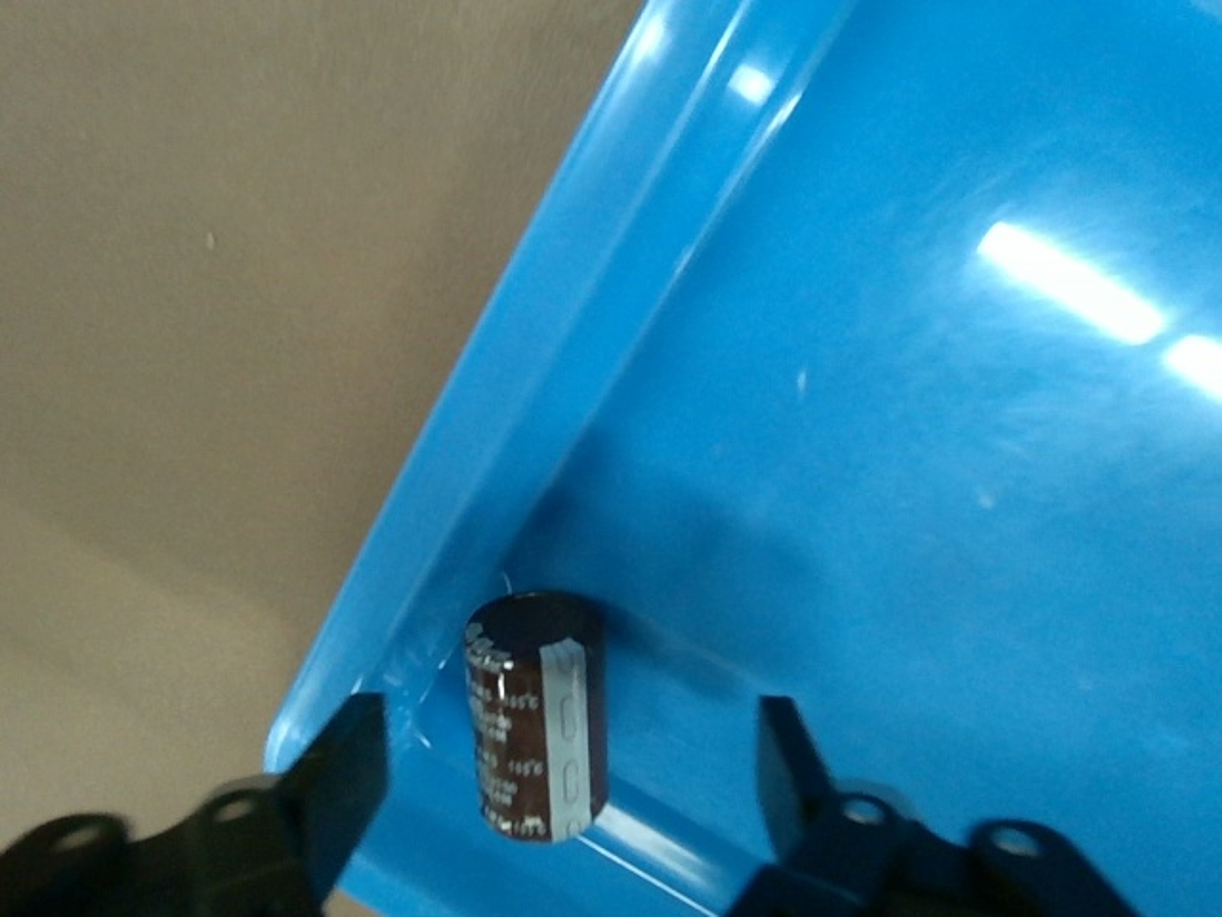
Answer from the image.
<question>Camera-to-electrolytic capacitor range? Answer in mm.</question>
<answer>141</answer>
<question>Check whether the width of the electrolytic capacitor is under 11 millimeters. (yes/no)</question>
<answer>no</answer>
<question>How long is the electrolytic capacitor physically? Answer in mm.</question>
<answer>51</answer>
